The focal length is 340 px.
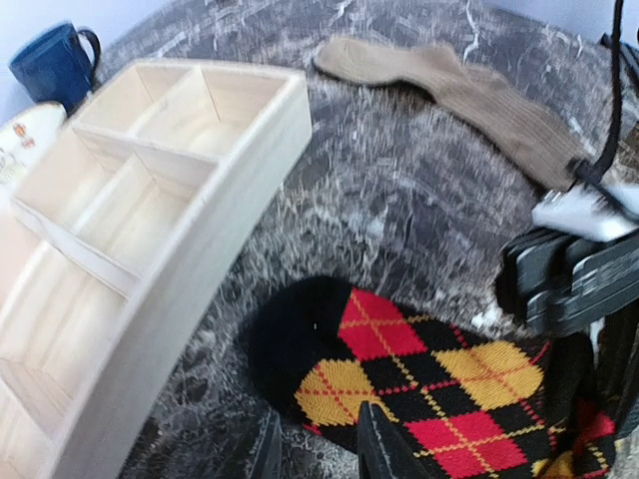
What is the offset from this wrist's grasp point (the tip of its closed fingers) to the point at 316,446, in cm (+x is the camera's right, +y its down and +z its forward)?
(0.0, 4.1, 4.6)

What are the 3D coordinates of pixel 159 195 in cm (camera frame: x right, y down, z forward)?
(-10.0, -3.0, 21.1)

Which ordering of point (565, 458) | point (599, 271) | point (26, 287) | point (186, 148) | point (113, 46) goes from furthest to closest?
point (113, 46), point (186, 148), point (26, 287), point (565, 458), point (599, 271)

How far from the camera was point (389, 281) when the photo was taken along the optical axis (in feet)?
0.578

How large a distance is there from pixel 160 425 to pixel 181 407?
0.053ft

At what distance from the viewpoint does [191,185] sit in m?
0.186

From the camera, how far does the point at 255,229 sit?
0.660ft

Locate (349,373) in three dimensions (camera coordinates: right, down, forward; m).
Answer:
(0.018, 0.059, 0.144)

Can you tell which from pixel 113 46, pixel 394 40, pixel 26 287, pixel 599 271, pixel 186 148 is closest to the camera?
pixel 599 271

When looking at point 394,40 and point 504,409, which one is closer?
point 504,409

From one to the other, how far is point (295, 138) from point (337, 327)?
4.71 inches

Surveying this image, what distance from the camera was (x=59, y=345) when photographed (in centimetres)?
16.2

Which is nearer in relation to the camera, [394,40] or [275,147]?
[275,147]

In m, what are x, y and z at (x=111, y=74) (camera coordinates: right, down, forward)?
(-0.247, -0.206, 0.340)

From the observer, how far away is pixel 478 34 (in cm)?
30.5

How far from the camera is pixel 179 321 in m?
0.156

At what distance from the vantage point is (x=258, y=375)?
14.7 cm

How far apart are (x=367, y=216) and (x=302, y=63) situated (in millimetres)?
180

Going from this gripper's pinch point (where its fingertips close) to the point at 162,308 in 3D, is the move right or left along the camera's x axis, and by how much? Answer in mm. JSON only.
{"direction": "left", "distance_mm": 68}

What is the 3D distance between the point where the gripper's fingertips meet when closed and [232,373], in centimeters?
8.0

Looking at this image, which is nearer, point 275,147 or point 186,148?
point 275,147

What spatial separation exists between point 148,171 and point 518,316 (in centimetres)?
21.0

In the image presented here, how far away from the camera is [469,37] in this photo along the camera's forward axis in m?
0.302

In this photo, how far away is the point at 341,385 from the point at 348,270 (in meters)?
0.063

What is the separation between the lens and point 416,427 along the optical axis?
0.435 ft

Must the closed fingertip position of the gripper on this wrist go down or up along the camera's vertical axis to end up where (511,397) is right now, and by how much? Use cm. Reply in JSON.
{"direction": "down", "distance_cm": 1.9}

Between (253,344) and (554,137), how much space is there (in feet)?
0.847
